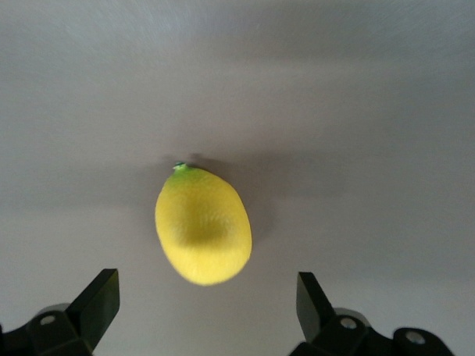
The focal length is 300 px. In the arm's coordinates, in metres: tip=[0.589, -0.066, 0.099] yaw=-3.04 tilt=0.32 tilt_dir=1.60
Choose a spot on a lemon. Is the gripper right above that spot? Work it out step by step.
Lemon: at (204, 226)
Going straight down, the gripper lands at: (212, 244)
Gap right in the picture ≈ -0.006 m
Gap up in the picture ≈ 0.011 m
Picture right, in the arm's axes = (cos(yaw), sin(yaw)) = (cos(-3.04), sin(-3.04)) = (-0.995, -0.101)
Picture up, in the arm's axes = (-sin(yaw), cos(yaw)) = (0.101, -0.995)
Move = gap right × picture right + gap up × picture up = -0.006 × (-0.995, -0.101) + 0.011 × (0.101, -0.995) = (0.007, -0.010) m
Target = tip + move = (0.589, -0.066) + (0.007, -0.010) = (0.596, -0.076) m
Distance to move = √(0.007² + (-0.010)²) = 0.012 m
Lined up (within 0.02 m)? 0.012 < 0.02, so yes
